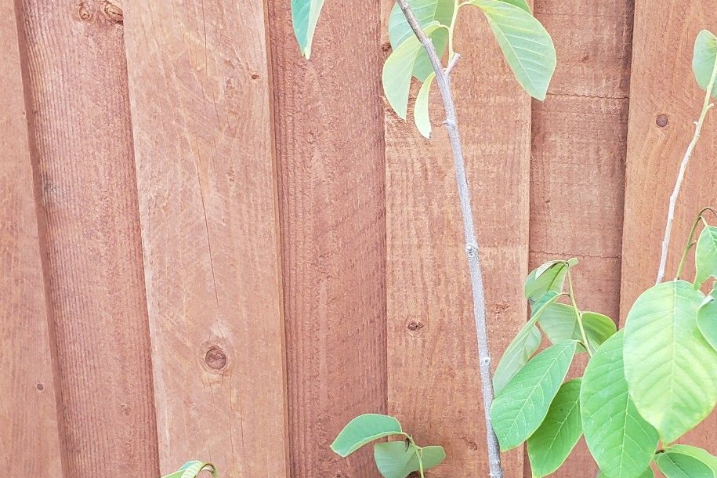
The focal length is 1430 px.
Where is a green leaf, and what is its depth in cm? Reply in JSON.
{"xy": [671, 360], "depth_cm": 112.4}
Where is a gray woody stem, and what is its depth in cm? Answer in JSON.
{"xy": [473, 277], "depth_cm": 141.5}
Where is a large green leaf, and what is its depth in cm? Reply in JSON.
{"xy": [613, 417], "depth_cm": 118.6}
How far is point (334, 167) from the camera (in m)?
1.698
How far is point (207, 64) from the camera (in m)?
1.668
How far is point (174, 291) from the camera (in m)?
1.751
